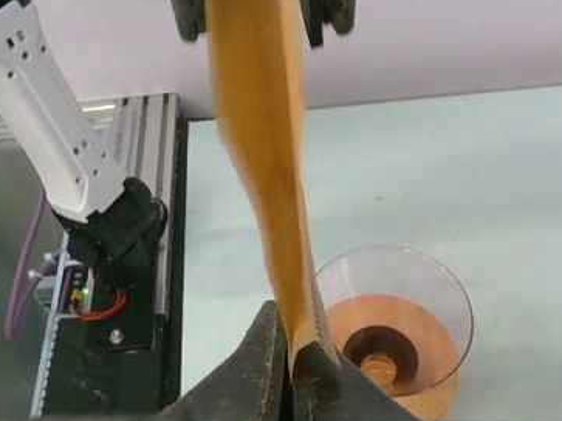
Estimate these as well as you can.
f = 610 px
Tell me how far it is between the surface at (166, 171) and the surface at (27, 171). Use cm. My estimate is 19.5 cm.
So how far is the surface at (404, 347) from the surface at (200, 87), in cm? 55.7 cm or so.
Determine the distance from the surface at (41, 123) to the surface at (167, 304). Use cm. ~25.7 cm
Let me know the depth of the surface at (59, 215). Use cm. 57.7 cm, roughly.
